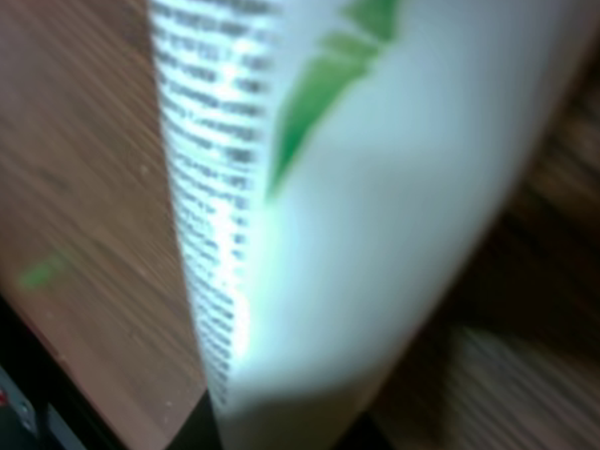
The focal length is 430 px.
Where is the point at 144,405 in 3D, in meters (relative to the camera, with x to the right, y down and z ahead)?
(-0.087, 0.100, 0.237)

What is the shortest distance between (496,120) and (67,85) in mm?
139

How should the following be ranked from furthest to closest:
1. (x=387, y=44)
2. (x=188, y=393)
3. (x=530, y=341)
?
(x=188, y=393)
(x=530, y=341)
(x=387, y=44)

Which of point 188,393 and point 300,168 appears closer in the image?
point 300,168

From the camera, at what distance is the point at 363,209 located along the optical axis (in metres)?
0.066

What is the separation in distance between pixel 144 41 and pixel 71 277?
0.496 feet

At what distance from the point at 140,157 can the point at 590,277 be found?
0.401ft

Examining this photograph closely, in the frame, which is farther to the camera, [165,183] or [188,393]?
[188,393]

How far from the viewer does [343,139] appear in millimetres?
62

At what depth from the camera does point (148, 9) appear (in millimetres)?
108

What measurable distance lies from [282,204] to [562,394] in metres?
0.069

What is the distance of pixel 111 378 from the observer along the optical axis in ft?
0.824

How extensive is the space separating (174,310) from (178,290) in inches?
0.51

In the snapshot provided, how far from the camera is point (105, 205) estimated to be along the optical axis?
0.536 ft

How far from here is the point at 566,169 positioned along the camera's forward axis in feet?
0.228

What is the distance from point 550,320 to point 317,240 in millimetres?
49

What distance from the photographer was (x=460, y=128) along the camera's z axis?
6.3 centimetres

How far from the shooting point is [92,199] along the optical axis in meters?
0.168

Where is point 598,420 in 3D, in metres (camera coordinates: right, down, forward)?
(0.058, 0.038, 0.084)

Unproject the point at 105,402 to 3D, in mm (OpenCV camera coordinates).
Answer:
(-127, 116, 278)

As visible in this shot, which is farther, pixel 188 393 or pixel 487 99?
pixel 188 393

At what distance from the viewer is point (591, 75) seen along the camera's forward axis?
6.3 centimetres

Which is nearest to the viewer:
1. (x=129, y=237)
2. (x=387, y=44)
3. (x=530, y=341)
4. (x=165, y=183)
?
(x=387, y=44)
